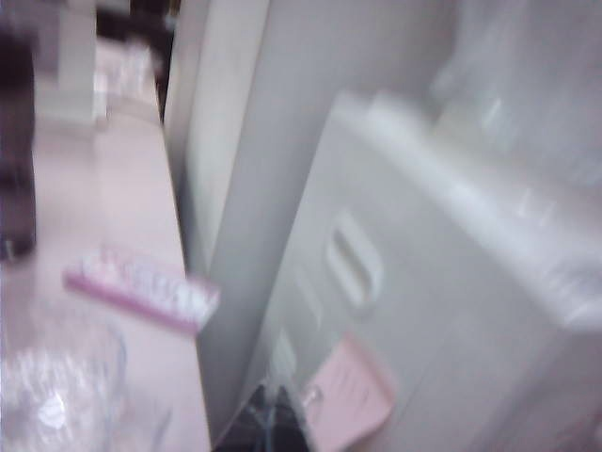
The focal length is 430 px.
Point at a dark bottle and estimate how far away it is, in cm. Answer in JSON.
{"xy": [17, 118], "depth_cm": 33.3}
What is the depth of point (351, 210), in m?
0.34
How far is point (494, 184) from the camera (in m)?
0.29
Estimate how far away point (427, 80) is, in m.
0.42
